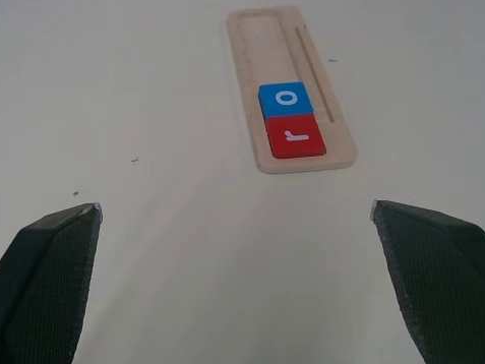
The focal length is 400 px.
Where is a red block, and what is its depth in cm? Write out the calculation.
Location: (293, 135)
Endpoints: (268, 138), (320, 134)
Span in the image = sqrt((320 - 268)^2 + (138 - 134)^2) = 52 px
Actual span: about 3.2 cm
Depth = focal length * actual span / span in the image = 400 * 3.2 / 52 = 24.6 cm
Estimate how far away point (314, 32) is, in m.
0.320
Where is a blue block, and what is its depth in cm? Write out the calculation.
Location: (282, 100)
Endpoints: (260, 102), (308, 96)
Span in the image = sqrt((308 - 260)^2 + (102 - 96)^2) = 48 px
Actual span: about 3.2 cm
Depth = focal length * actual span / span in the image = 400 * 3.2 / 48 = 26.7 cm
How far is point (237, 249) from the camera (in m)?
0.211
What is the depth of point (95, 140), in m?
0.263
